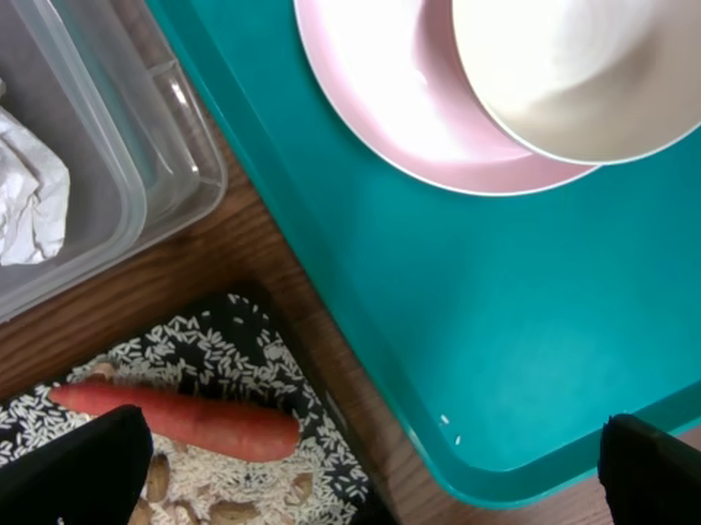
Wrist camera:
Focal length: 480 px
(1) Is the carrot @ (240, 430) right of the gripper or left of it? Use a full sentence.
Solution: For alignment with the carrot, the direction of travel is left.
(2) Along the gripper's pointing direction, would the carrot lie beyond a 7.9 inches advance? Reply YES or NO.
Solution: NO
